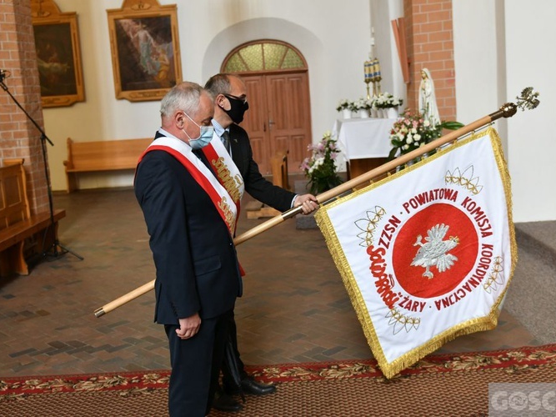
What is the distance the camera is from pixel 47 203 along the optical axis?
8.72 meters

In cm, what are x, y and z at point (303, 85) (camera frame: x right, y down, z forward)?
(58, -275, 1578)

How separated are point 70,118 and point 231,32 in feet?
12.8

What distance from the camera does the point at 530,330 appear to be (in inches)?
192

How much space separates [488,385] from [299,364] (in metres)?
1.19

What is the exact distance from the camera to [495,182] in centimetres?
414

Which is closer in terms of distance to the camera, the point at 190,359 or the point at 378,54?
the point at 190,359

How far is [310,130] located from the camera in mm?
15856

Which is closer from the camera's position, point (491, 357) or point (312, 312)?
point (491, 357)

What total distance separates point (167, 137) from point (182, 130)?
8 centimetres

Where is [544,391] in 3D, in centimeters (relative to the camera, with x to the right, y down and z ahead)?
(144, 98, 379)

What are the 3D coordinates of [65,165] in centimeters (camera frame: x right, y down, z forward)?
(-446, -90, 1480)

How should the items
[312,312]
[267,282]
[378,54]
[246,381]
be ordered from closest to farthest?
[246,381] → [312,312] → [267,282] → [378,54]

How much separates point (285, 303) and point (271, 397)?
195cm

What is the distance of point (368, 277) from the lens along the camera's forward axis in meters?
3.90

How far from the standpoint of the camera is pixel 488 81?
8.90 meters

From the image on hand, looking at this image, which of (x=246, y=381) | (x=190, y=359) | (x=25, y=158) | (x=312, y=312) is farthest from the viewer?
(x=25, y=158)

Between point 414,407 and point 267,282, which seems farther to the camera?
point 267,282

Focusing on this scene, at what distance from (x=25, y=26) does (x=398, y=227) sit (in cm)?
623

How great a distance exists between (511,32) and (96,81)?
32.1 feet

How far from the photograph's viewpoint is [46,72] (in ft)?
48.6

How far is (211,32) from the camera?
14.8 metres

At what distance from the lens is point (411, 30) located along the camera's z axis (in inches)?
369
